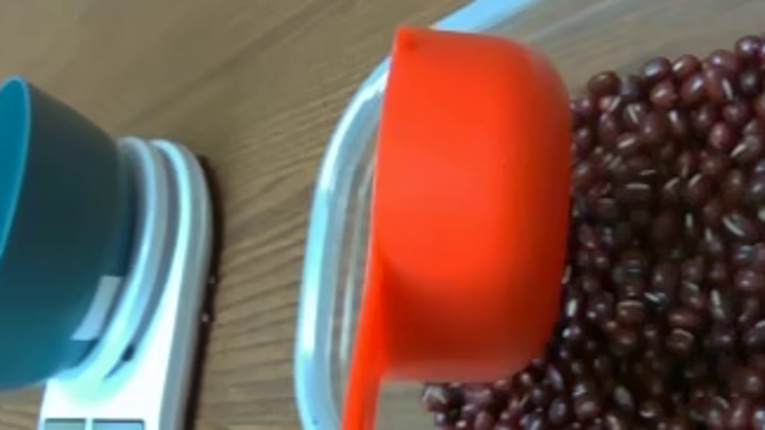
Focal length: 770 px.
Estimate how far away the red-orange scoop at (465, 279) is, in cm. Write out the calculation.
Real size ~ 2.9 cm
Opposite edges: (369, 267), (559, 291)
Size in the image = sqrt((559 - 369)**2 + (291 - 267)**2) = 192 px
Distance from the camera = focal length * real size / size in the image = 770 * 2.9 / 192 = 11.6 cm
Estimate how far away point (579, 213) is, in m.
0.184
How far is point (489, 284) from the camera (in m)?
0.110
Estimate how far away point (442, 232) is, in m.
0.109
